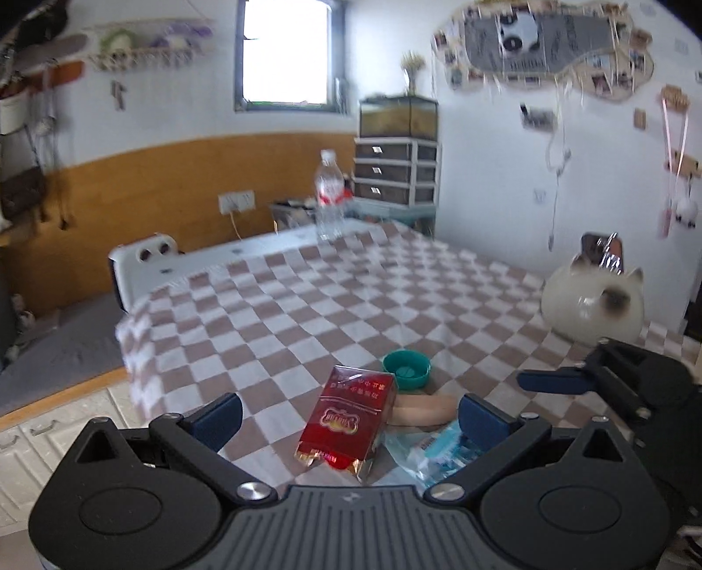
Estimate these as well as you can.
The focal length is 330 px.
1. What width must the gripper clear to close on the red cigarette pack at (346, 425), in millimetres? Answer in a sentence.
The estimated width of the red cigarette pack at (346, 425) is 54 mm.
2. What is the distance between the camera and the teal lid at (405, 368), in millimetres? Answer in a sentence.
The range from the camera to the teal lid at (405, 368) is 331 mm.
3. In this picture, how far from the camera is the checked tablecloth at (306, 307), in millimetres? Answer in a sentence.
From where the picture was taken, the checked tablecloth at (306, 307) is about 462 mm away.
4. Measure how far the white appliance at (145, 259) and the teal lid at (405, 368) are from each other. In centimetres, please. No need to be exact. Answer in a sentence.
The real-world distance between the white appliance at (145, 259) and the teal lid at (405, 368) is approximately 86 cm.
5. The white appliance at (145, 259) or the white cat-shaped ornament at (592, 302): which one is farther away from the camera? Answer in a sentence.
Seen from the camera, of the white appliance at (145, 259) and the white cat-shaped ornament at (592, 302) the further one is the white appliance.
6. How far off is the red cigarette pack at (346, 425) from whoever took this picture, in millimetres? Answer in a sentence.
From the viewpoint of this photo, the red cigarette pack at (346, 425) is 225 mm away.
